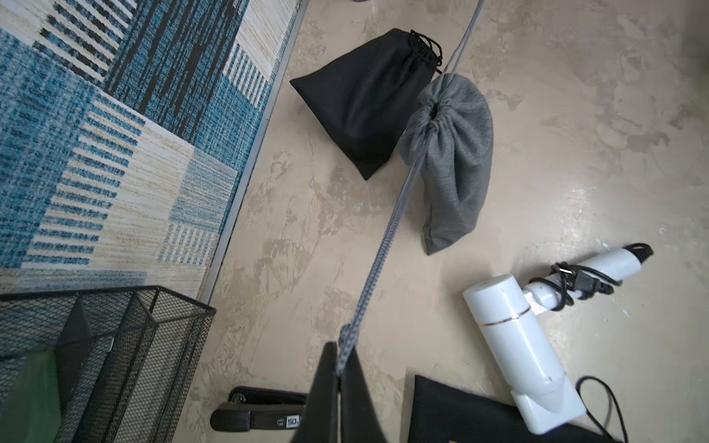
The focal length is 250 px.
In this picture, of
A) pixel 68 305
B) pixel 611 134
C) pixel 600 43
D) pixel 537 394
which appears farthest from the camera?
pixel 600 43

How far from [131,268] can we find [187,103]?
258 millimetres

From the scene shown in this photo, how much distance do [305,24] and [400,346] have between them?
64.7 cm

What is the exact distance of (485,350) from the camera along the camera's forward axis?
349 mm

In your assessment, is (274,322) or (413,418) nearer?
(413,418)

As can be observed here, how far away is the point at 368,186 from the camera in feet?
1.459

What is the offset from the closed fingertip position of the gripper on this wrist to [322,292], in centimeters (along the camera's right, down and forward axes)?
(-3.6, 7.3, 33.1)

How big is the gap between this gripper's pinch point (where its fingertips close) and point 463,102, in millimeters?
245

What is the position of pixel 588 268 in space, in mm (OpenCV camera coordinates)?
(300, 61, 302)

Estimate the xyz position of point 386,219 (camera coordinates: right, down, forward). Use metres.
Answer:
(0.074, 0.007, 0.423)

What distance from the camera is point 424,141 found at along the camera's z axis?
244mm

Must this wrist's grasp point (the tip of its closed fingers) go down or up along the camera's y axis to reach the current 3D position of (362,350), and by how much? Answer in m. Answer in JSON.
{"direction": "down", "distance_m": 0.150}

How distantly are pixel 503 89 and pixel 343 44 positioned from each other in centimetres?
32.4

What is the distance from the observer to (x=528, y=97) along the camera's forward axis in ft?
1.330

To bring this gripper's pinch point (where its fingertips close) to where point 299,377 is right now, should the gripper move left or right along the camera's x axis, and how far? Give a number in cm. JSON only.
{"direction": "left", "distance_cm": 7.1}

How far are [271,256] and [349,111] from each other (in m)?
0.278

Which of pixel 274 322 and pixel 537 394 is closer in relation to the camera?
pixel 537 394

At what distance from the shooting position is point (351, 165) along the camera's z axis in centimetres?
46.3

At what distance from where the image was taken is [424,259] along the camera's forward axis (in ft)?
1.298

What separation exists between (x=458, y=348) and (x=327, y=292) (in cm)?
21.2

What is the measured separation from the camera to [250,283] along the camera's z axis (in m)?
0.466

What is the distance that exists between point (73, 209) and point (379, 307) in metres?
0.423

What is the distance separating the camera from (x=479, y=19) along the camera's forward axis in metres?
0.457

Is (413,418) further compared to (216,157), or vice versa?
(216,157)

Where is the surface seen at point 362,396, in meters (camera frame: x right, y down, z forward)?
(0.005, 0.046, 0.068)

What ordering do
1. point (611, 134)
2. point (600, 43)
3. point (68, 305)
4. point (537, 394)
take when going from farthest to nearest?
1. point (600, 43)
2. point (611, 134)
3. point (68, 305)
4. point (537, 394)

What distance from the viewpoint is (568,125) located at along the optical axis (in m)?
0.382
